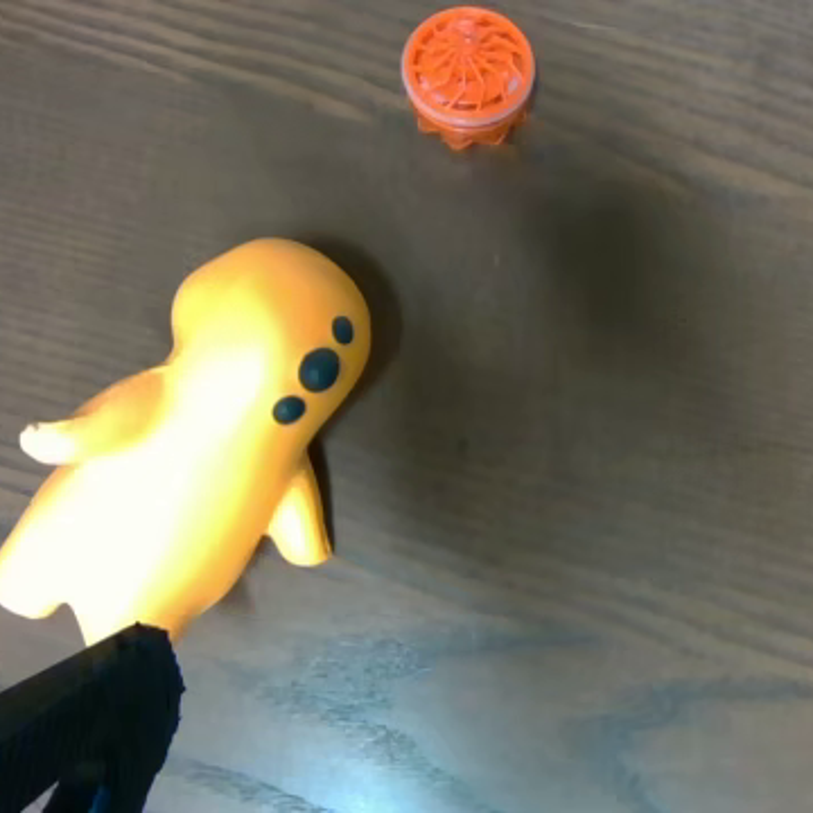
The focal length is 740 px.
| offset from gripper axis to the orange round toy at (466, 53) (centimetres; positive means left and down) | (2, -7) |
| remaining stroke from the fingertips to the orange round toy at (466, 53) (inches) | 10 |
